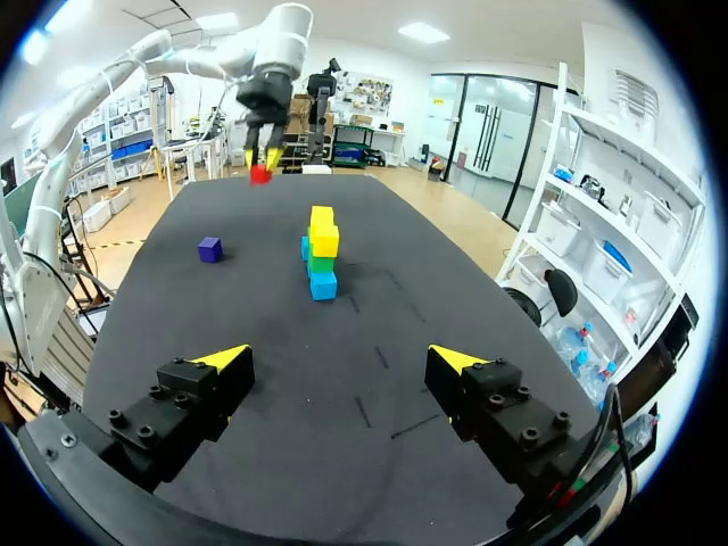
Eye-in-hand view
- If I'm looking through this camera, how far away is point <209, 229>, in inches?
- 17.2 inches
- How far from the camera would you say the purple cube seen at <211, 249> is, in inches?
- 13.3 inches
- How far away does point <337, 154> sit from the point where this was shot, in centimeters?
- 384.7 centimeters
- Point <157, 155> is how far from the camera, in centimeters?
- 290.1 centimeters
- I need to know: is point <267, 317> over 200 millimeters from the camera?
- Yes
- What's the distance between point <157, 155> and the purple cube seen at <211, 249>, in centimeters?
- 450.5 centimeters
